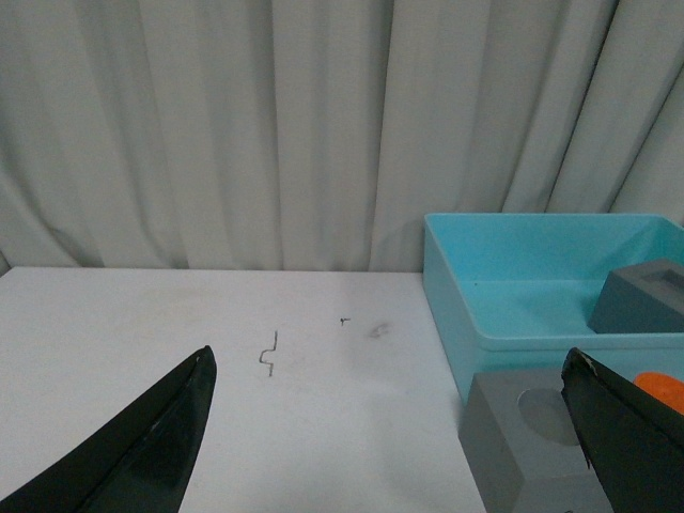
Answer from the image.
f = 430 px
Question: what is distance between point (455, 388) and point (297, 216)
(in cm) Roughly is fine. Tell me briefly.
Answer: Somewhere around 28cm.

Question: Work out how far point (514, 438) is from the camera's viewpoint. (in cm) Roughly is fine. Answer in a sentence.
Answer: That's 29cm.

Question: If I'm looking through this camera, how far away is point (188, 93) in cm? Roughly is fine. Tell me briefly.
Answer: Approximately 45cm.

